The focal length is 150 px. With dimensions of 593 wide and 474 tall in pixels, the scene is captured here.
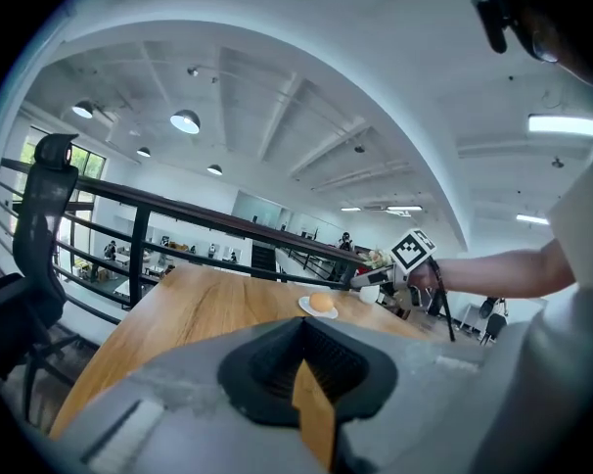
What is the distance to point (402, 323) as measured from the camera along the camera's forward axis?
0.559 meters

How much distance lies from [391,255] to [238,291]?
18.26 inches

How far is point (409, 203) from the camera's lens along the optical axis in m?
3.595

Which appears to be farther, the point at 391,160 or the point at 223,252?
the point at 223,252

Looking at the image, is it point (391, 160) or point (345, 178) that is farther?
point (345, 178)

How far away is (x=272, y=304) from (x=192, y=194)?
5283 millimetres

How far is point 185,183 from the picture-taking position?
13.314 feet

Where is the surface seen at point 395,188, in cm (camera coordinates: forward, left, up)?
(352.4, -273.0, 134.9)

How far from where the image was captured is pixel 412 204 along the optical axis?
11.622 ft

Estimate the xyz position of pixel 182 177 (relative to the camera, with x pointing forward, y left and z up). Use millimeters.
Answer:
(3991, 3752, 1974)

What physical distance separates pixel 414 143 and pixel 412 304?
4.984ft

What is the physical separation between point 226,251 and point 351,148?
4784 millimetres

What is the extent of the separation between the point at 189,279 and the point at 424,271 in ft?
2.094

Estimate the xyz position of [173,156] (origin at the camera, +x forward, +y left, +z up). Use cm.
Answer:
(367.0, 400.6, 266.6)

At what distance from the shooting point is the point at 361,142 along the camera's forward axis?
2.617 meters

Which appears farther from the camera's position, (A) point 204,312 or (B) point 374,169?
(B) point 374,169

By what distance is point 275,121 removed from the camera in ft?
9.132

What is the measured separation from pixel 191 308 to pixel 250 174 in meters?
5.325

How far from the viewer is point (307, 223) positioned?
5.307m

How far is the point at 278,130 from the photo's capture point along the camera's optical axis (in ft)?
10.420

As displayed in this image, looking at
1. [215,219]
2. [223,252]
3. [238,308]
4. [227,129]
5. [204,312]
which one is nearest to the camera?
[204,312]

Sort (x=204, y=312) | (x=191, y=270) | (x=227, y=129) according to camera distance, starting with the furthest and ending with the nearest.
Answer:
(x=227, y=129) → (x=191, y=270) → (x=204, y=312)

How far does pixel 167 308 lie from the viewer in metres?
0.257
